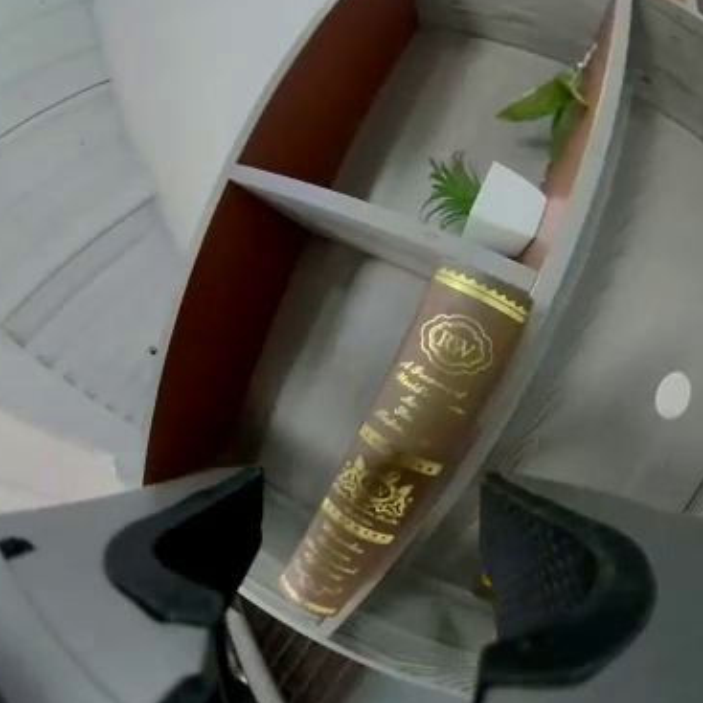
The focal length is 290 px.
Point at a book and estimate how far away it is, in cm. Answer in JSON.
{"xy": [456, 349], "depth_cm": 11.6}
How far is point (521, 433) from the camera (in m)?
0.24
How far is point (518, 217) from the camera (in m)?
0.17
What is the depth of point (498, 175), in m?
0.17
